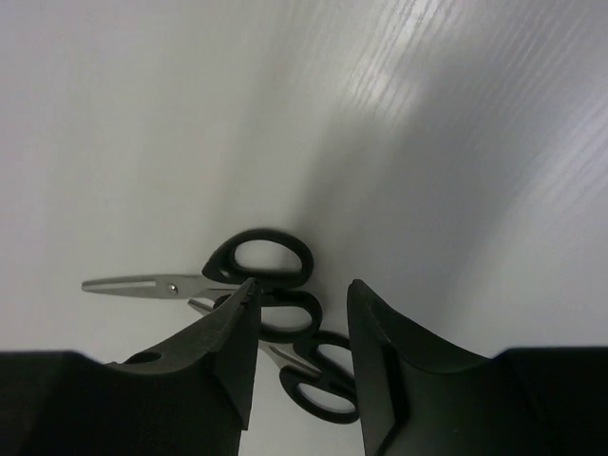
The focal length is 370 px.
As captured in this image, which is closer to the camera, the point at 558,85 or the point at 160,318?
the point at 558,85

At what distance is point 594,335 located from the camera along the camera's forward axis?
0.159 metres

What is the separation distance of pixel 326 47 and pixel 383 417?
0.129m

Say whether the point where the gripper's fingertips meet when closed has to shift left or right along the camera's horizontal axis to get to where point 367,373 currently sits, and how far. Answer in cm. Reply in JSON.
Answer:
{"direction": "right", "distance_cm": 1.7}

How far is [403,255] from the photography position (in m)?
0.168

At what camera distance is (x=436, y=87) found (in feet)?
0.457

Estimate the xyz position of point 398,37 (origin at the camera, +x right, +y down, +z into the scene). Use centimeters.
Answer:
(3.3, -7.1, 13.6)

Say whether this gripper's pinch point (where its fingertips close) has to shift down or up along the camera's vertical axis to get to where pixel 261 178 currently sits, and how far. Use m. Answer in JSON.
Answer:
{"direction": "up", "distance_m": 0.047}

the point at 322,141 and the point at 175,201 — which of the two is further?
the point at 175,201

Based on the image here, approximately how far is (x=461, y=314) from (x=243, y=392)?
112 mm

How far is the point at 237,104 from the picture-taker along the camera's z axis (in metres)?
0.162

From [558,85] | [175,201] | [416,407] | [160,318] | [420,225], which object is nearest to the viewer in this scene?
[416,407]

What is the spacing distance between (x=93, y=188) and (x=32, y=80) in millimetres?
59

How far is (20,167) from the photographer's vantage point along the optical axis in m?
0.210

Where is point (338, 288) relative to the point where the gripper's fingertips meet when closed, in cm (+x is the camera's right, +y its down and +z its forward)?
(1.7, 0.5, 3.5)

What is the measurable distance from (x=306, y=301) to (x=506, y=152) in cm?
11.0

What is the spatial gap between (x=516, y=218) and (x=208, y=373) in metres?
0.134

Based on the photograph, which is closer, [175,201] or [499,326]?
[499,326]

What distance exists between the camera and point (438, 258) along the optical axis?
165mm

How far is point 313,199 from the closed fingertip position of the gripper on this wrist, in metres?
0.043

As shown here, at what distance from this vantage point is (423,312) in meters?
0.177

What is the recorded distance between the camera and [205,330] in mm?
92

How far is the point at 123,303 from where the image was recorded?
230 mm

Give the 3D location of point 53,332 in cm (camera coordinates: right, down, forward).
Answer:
(-18.0, 7.2, 26.0)

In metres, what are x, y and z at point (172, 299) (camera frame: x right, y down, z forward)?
(-0.080, 0.040, 0.217)

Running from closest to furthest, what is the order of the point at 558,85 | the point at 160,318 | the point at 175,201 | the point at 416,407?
the point at 416,407 → the point at 558,85 → the point at 175,201 → the point at 160,318

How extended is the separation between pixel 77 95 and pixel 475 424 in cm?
21.3
